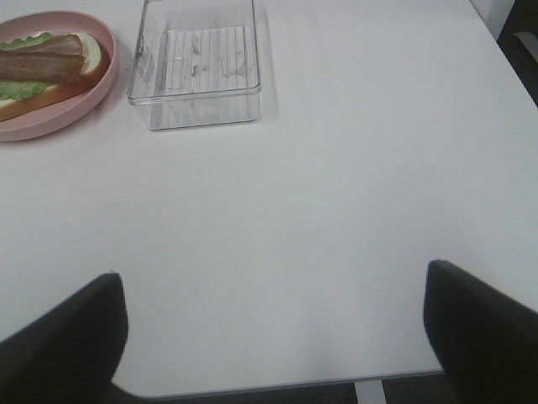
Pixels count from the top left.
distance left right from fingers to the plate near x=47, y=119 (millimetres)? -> left: 218
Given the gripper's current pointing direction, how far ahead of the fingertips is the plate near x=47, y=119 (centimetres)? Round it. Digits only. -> 33
